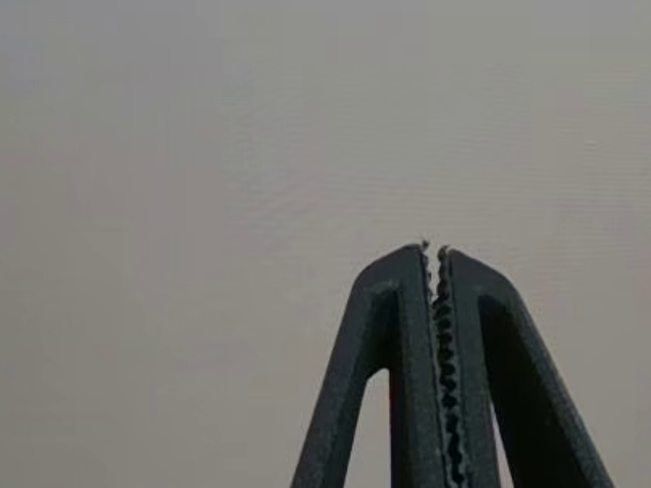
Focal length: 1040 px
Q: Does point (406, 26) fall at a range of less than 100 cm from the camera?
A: Yes
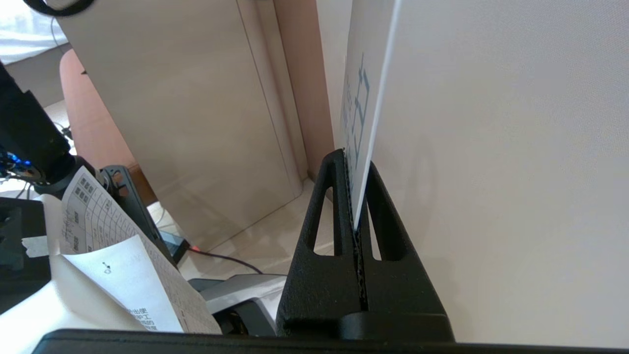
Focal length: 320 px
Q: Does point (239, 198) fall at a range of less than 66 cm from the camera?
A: No
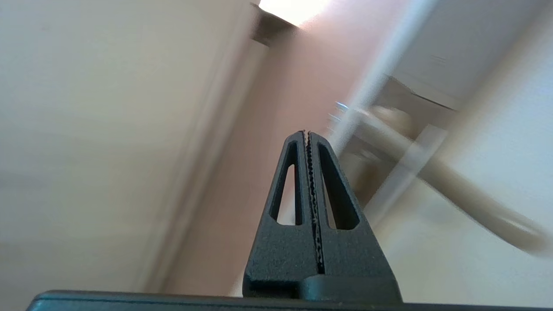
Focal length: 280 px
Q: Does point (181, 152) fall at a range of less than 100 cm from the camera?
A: Yes
